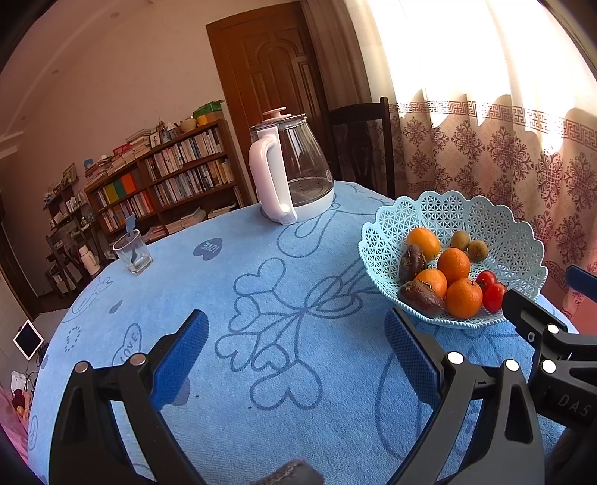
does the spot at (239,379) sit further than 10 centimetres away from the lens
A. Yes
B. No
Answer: A. Yes
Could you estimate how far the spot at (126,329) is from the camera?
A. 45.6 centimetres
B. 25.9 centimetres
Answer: B. 25.9 centimetres
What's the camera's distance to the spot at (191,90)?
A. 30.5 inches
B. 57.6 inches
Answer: B. 57.6 inches
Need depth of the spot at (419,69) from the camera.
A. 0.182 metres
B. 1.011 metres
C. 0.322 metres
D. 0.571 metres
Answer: D. 0.571 metres
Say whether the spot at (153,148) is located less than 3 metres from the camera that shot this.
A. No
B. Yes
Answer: B. Yes
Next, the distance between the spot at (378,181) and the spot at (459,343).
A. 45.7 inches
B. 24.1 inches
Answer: A. 45.7 inches
